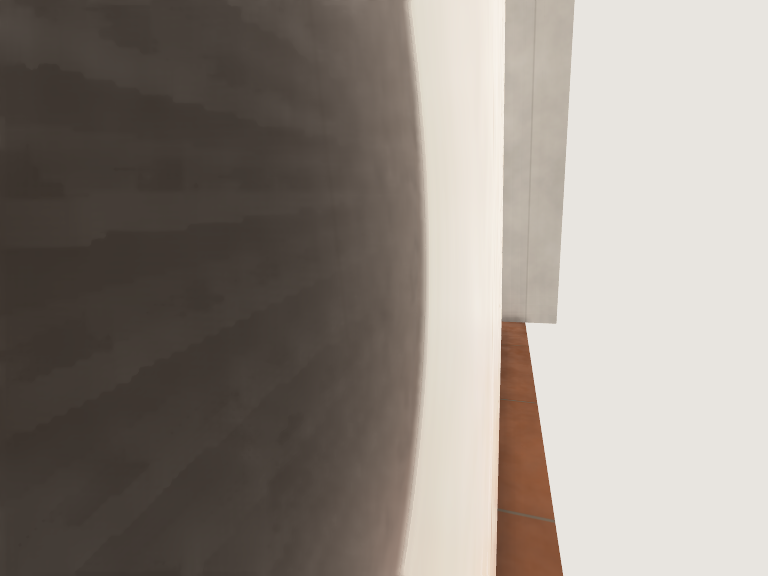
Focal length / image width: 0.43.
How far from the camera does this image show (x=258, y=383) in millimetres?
112

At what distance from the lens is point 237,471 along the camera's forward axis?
0.103m

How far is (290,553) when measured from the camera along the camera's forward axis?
5.12 inches

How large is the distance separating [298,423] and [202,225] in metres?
0.083

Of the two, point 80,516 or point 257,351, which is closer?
point 80,516

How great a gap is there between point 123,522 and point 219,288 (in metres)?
0.055

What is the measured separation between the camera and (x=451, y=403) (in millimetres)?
31

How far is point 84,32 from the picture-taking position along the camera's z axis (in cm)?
6.4

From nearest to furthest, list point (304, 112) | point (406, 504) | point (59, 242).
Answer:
point (59, 242) → point (304, 112) → point (406, 504)

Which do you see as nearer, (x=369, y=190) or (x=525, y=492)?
(x=369, y=190)

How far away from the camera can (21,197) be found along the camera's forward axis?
0.056 metres

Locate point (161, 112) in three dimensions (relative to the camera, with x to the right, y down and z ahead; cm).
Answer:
(-5.1, -4.0, 7.9)

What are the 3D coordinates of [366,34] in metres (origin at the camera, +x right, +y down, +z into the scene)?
(-0.010, -0.142, 0.194)

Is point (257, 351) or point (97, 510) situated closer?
point (97, 510)

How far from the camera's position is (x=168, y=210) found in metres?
0.081

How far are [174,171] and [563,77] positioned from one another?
1.233m

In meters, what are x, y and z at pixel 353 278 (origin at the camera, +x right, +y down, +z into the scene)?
(-0.016, -0.005, 0.182)

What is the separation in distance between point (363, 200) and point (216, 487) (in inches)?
5.77

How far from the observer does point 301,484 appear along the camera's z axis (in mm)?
137

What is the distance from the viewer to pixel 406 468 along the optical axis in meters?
0.289

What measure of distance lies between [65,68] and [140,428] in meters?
0.071

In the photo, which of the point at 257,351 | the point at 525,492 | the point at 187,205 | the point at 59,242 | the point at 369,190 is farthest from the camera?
the point at 525,492

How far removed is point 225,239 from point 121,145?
3.2cm
